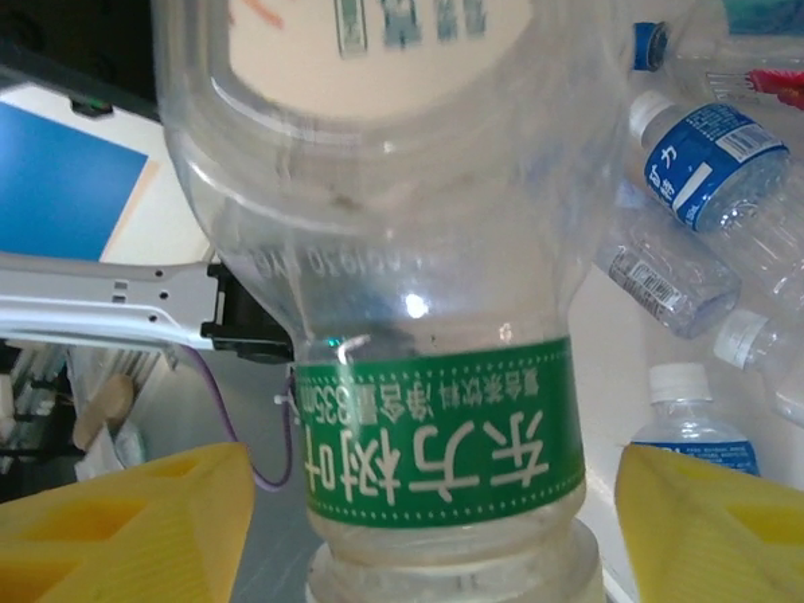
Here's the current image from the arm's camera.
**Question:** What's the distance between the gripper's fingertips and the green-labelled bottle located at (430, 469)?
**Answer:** Distance is 0.7 inches.

